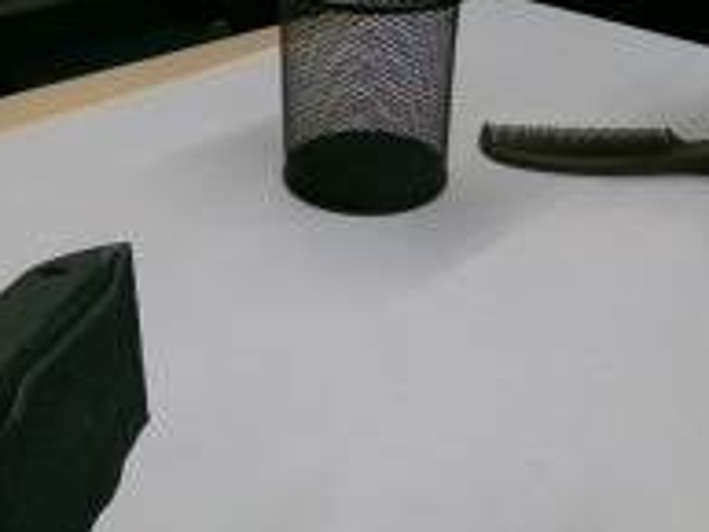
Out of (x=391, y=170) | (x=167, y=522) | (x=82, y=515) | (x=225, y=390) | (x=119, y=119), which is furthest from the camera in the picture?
(x=119, y=119)

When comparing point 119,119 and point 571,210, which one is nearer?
point 571,210

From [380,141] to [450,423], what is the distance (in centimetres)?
14.6

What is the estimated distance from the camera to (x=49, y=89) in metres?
0.561

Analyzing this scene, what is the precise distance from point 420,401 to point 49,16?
1267 millimetres

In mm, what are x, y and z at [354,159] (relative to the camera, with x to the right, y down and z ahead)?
(0, -48, 365)

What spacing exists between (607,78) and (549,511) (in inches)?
15.18

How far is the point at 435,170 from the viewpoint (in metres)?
0.385

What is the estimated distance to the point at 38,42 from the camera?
1.237 m

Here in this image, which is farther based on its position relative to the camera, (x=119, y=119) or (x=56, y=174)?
(x=119, y=119)

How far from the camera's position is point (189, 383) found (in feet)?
0.919

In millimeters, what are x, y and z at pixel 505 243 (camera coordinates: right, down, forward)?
(69, -10, 360)

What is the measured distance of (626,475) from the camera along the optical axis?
9.64 inches

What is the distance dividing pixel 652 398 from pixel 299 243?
16.3 cm

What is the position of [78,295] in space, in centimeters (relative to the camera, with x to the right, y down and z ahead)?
(-3.0, 0.3, 9.0)

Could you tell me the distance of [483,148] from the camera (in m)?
0.435

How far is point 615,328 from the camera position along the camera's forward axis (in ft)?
1.011

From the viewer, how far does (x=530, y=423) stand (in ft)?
0.867

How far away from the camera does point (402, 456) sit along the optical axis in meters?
0.252

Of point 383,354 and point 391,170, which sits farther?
point 391,170

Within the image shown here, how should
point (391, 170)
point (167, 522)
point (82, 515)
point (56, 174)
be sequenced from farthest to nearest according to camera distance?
point (56, 174), point (391, 170), point (167, 522), point (82, 515)

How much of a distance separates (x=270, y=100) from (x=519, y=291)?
0.234m

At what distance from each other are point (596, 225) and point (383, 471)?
186 mm
